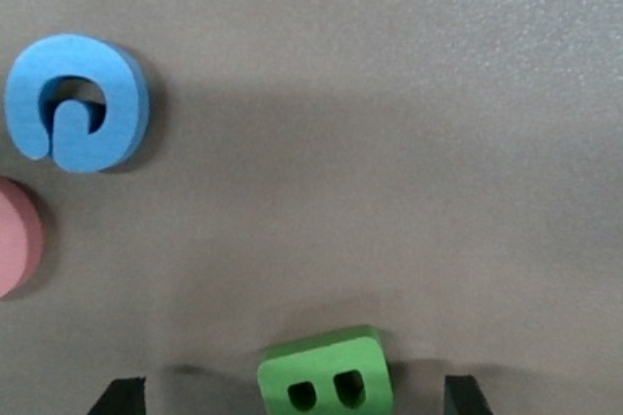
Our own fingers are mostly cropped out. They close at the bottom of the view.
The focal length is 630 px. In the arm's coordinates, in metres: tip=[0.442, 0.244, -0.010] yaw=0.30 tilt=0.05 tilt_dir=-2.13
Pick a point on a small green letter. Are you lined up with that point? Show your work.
Small green letter: at (319, 381)
Where the gripper would land: (294, 397)
Error right in the image ≈ 0.007 m
Error up in the image ≈ 0.010 m
Image right, in the arm's axes = (cos(yaw), sin(yaw)) = (cos(0.30), sin(0.30)) = (0.955, 0.296)
Image up, in the arm's axes = (-sin(yaw), cos(yaw)) = (-0.296, 0.955)
Move = error right * image right + error up * image up = 0.007 * (0.955, 0.296) + 0.010 * (-0.296, 0.955) = (0.004, 0.012) m
Target = tip + move = (0.442, 0.244) + (0.004, 0.012) = (0.446, 0.256) m
Length of the move = sqrt(0.004^2 + 0.012^2) = 0.013 m
Lined up (within 0.02 m)? 0.013 < 0.02, so yes
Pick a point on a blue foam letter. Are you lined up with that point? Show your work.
Blue foam letter: at (84, 135)
Where the gripper would land: (294, 397)
Error right in the image ≈ -0.045 m
Error up in the image ≈ 0.071 m
Image right, in the arm's axes = (cos(yaw), sin(yaw)) = (cos(0.30), sin(0.30)) = (0.955, 0.296)
Image up, in the arm's axes = (-sin(yaw), cos(yaw)) = (-0.296, 0.955)
Move = error right * image right + error up * image up = -0.045 * (0.955, 0.296) + 0.071 * (-0.296, 0.955) = (-0.064, 0.054) m
Target = tip + move = (0.442, 0.244) + (-0.064, 0.054) = (0.378, 0.298) m
Length of the move = sqrt((-0.064)^2 + 0.054^2) = 0.084 m
Lined up (within 0.02 m)? 0.084 >= 0.02, so no
